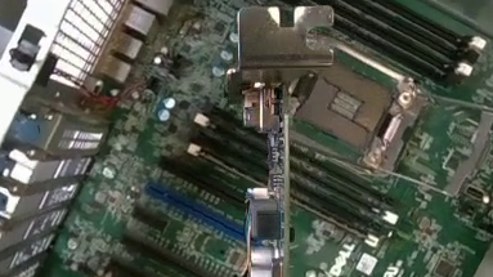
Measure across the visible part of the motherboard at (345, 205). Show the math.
Physical size ≈ 29.4 cm
Edges: (103, 92), (476, 267)
Size in the image = √((476 - 103)² + (267 - 92)²) = 412 px
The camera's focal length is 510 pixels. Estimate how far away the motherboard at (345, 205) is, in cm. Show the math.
Depth = focal length × physical size / size in the image = 510 × 29.4 / 412 = 36.4 cm
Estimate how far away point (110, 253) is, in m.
0.368
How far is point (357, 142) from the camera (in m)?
0.358
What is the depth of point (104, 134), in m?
0.357
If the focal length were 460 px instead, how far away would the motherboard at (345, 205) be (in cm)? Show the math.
Depth = focal length × physical size / size in the image = 460 × 29.4 / 412 = 32.8 cm
